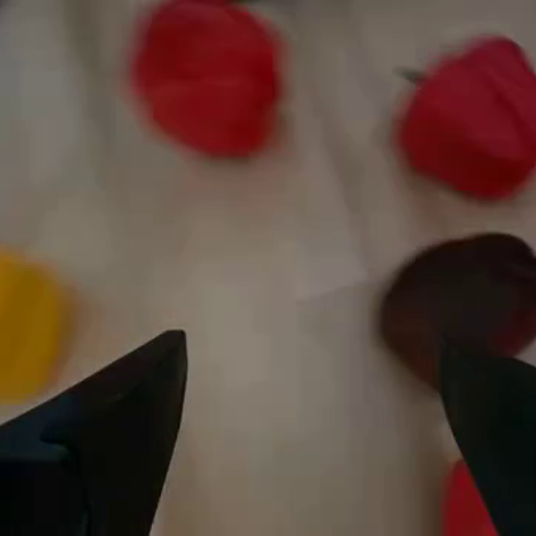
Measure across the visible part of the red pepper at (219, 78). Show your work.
Actual size ≈ 7.4 cm
Edge pixels: (133, 78), (279, 78)
Size in the image = 279 - 133 = 146 px
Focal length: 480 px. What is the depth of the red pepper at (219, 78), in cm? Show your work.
Depth = focal length · actual size / size in the image = 480 · 7.4 / 146 = 24.3 cm
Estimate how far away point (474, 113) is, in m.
0.213
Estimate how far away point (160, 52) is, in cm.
23.3
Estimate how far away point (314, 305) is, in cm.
25.1
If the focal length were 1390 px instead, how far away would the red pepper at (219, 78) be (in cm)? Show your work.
Depth = focal length · actual size / size in the image = 1390 · 7.4 / 146 = 70.5 cm
